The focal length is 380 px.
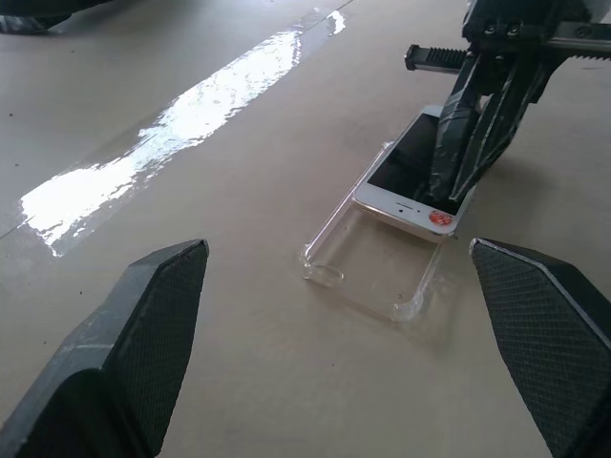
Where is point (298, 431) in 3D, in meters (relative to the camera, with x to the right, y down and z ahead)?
(-0.002, 0.071, 0.132)

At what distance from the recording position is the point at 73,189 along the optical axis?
0.211 meters

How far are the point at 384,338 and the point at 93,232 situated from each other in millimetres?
152

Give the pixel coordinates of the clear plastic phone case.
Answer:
(369, 260)

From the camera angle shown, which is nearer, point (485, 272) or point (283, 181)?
point (485, 272)

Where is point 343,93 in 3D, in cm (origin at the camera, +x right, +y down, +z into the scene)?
(3.0, -10.6, 29.2)

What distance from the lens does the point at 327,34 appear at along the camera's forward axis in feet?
1.197

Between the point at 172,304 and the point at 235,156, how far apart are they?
0.171 meters

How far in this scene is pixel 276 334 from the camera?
15.9 cm

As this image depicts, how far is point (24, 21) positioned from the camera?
33.2cm

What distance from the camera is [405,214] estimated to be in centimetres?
18.9

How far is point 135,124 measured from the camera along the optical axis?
0.249 metres

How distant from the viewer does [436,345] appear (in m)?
0.155

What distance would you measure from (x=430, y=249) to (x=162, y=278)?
0.151m

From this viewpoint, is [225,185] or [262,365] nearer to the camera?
[262,365]

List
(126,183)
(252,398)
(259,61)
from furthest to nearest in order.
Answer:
(259,61) → (126,183) → (252,398)

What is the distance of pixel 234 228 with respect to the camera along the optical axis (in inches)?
7.79

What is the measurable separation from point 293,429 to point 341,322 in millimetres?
49
